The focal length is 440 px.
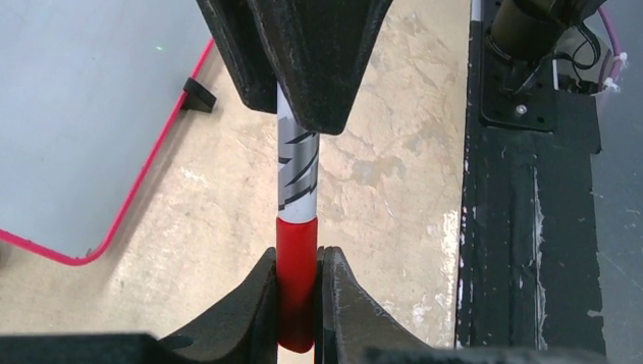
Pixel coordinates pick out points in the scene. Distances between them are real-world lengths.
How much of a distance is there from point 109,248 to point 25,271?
6.3 cm

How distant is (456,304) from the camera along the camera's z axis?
1.108ft

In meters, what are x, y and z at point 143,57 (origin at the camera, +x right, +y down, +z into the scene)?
(-0.141, -0.098, 0.348)

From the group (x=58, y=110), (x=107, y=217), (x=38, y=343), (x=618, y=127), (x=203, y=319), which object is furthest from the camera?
(x=618, y=127)

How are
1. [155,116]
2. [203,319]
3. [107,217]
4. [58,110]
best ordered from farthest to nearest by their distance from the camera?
[155,116] → [107,217] → [58,110] → [203,319]

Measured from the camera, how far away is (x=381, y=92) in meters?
0.420

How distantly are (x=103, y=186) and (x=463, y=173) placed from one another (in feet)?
0.963

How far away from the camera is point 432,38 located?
45.1cm

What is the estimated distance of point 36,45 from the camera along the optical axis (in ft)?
0.905

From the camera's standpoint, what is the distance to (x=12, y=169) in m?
0.270

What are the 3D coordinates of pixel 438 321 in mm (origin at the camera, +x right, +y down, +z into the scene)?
(90, 107, 332)

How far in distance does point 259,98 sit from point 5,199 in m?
0.247

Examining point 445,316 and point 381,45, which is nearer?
point 445,316

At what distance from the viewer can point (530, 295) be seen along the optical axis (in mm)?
337

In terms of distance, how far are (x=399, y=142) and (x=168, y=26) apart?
0.222 metres

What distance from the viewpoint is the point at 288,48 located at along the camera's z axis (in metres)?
0.081

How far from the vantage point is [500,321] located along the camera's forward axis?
329mm

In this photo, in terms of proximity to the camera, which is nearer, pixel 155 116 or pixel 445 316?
pixel 445 316

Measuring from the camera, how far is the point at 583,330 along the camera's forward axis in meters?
0.324

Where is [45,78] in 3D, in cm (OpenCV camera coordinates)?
(-17.7, -6.7, 28.3)

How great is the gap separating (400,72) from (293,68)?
0.366 m

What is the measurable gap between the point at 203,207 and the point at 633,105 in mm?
415

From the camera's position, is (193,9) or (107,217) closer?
(107,217)
